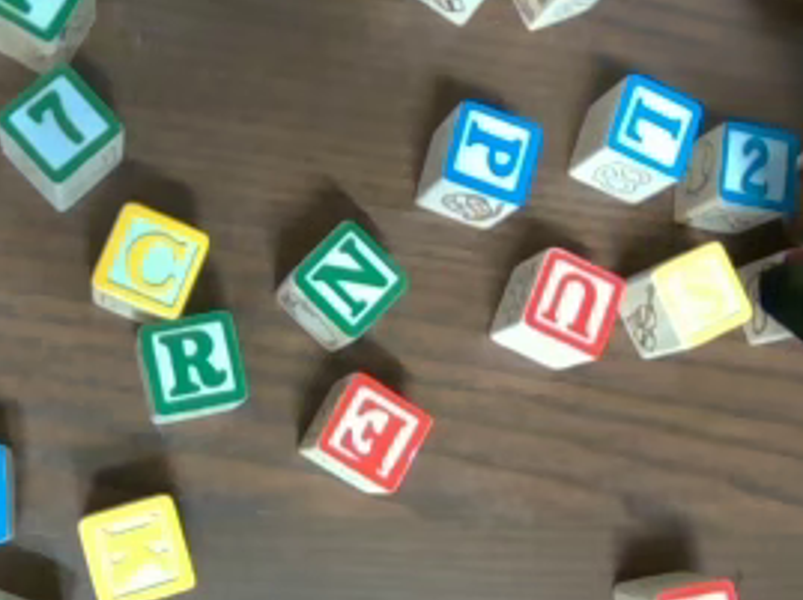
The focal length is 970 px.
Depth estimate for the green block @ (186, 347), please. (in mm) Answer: 307
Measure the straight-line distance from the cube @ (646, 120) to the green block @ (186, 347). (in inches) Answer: 7
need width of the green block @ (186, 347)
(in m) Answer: 0.03
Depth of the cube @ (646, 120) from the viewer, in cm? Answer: 34
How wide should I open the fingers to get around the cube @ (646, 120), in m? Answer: 0.04
